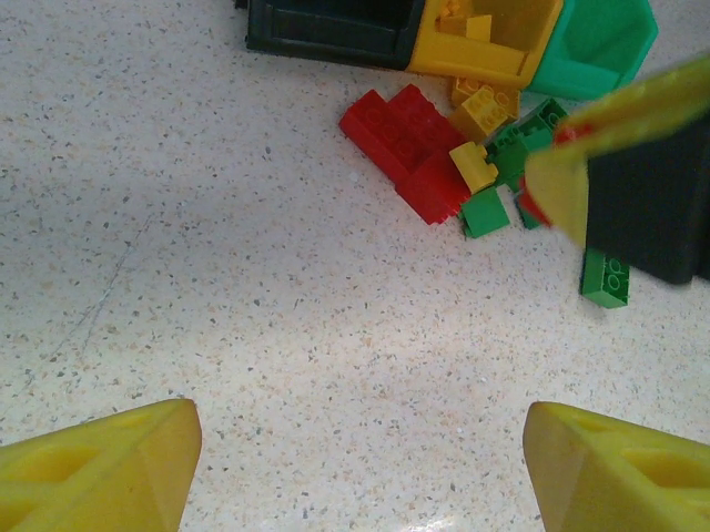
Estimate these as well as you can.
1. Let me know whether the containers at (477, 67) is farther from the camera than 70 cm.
no
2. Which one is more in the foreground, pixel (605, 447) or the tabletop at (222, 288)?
pixel (605, 447)
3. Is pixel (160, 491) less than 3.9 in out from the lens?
yes
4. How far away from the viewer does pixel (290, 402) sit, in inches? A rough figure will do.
10 in
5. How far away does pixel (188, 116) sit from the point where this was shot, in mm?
278 mm
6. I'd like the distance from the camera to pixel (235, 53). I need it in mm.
304 mm
